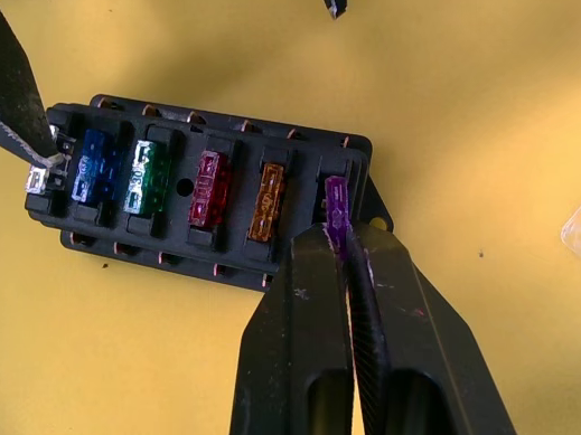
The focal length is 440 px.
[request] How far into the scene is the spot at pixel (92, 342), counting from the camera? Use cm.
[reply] 14.3
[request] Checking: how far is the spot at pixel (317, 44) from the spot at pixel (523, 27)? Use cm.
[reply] 6.3
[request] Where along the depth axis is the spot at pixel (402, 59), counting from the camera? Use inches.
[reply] 5.2
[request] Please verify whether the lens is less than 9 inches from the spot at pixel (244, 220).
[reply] Yep.
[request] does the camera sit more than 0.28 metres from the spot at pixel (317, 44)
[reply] Nope.
